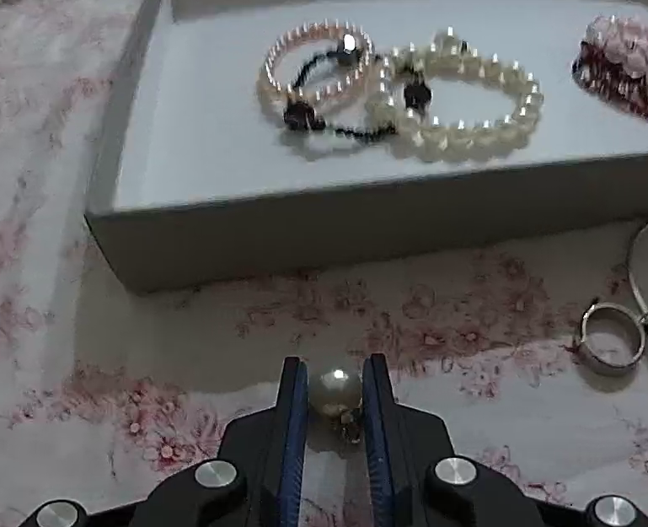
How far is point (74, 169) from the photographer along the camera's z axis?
7.44 inches

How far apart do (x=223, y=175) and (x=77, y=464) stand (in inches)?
4.23

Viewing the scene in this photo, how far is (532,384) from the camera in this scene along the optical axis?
0.423 feet

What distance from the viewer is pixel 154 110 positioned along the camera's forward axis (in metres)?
0.21

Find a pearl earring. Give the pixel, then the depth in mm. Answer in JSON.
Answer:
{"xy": [334, 390], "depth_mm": 125}

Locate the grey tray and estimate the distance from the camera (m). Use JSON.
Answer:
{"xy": [336, 222], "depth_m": 0.137}

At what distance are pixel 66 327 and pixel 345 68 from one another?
0.16 metres

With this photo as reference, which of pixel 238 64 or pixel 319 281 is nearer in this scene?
pixel 319 281

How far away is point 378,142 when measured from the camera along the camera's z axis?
0.612ft

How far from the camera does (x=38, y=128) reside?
20.9 centimetres

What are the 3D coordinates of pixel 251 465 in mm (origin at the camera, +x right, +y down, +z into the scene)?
(-12, 33, 81)

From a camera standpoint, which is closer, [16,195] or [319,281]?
[319,281]

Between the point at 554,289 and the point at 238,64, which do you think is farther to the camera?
the point at 238,64

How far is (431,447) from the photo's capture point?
8.5cm

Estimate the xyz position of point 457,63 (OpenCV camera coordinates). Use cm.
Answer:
(5.9, -8.8, 21.3)

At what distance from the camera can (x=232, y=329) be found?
0.472ft

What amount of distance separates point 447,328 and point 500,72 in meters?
0.13

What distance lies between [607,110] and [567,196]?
0.296 feet

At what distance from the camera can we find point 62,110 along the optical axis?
216mm
